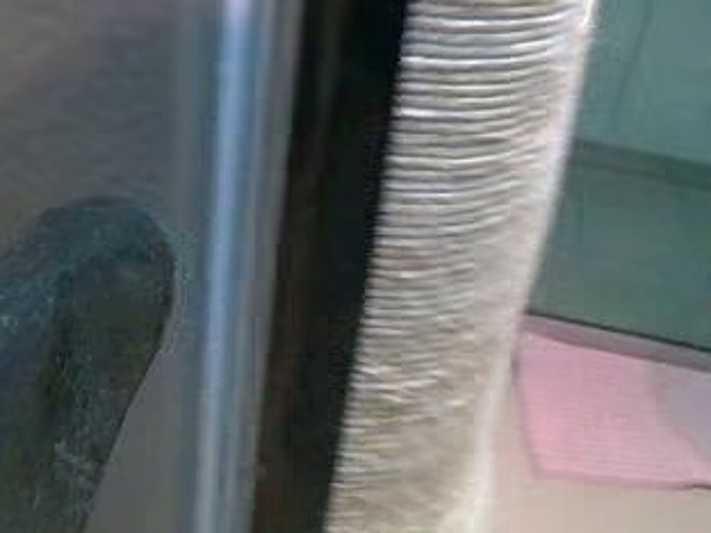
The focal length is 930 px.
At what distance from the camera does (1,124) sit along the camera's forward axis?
0.116 metres

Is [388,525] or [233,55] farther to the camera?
[388,525]

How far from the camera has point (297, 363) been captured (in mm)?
139

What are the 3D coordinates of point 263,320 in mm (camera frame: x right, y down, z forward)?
(-13, 7, 137)

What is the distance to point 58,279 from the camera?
0.078m

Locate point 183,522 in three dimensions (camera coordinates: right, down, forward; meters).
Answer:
(-0.027, 0.039, 0.150)

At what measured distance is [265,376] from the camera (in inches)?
5.62

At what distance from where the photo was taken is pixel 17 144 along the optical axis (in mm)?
117

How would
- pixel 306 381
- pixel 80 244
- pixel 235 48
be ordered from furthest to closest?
pixel 306 381, pixel 235 48, pixel 80 244

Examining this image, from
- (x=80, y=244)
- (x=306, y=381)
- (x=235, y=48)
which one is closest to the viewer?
(x=80, y=244)

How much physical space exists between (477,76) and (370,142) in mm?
16

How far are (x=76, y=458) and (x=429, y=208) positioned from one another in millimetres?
58

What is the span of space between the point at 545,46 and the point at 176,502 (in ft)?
0.288

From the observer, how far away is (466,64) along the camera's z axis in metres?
0.111

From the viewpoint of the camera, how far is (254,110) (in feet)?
0.369

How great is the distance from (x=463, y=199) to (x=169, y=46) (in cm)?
4.3

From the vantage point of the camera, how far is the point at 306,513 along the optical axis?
15.4 centimetres

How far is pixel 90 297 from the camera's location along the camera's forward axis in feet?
0.267

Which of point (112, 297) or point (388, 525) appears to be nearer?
point (112, 297)

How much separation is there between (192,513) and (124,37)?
0.252 feet

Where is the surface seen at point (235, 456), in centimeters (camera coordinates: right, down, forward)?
(-1.8, 2.9, 14.7)
